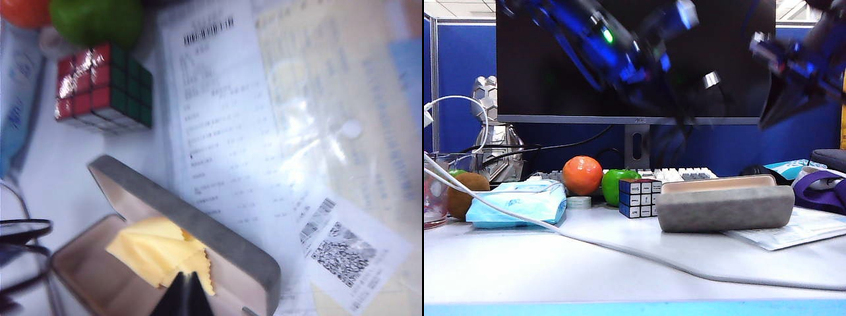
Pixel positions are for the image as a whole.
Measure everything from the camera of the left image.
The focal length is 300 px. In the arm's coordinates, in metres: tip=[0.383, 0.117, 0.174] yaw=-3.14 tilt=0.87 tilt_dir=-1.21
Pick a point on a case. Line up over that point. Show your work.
Case: pixel (198, 230)
Spot straight below the gripper: (257, 256)
Offset right in the picture ≈ -0.035 m
Offset up in the picture ≈ 0.013 m
Picture right, in the arm's axes = (cos(yaw), sin(yaw)) = (cos(-3.14), sin(-3.14)) = (-1.000, -0.002)
Picture up, in the arm's axes = (-sin(yaw), cos(yaw)) = (0.002, -1.000)
Move = offset right × picture right + offset up × picture up = -0.035 × (-1.000, -0.002) + 0.013 × (0.002, -1.000) = (0.035, -0.013) m
Target = tip + move = (0.383, 0.117) + (0.035, -0.013) = (0.418, 0.104) m
Length of the move = √(0.035² + (-0.013)²) = 0.037 m
Lined up already (within 0.02 m)? 0.037 ≥ 0.02, so no
